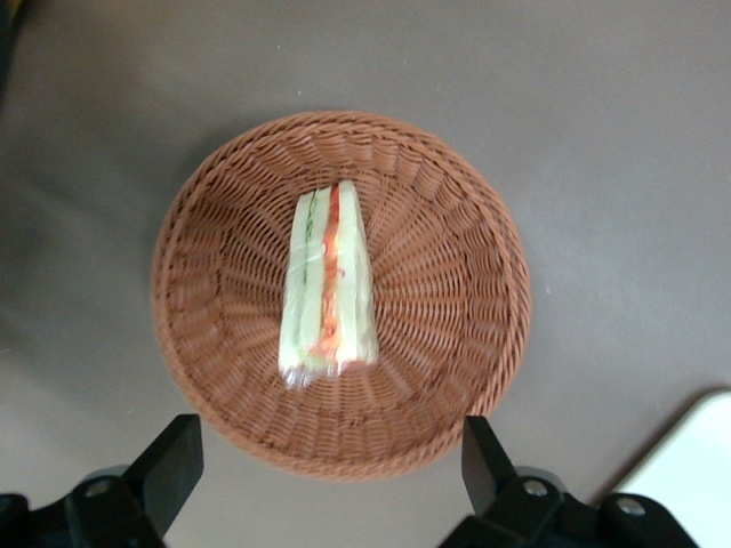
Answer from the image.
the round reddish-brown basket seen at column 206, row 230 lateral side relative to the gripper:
Left
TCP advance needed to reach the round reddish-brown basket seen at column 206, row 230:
208 mm
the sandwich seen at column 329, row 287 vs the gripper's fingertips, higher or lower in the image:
Higher
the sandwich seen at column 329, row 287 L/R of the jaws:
Left
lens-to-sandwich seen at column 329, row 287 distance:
290 mm
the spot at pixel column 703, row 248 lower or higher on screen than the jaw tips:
Higher
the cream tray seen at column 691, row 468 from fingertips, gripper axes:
Right by 308 mm, down by 158 mm and forward by 214 mm
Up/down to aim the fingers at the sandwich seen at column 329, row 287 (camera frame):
Up
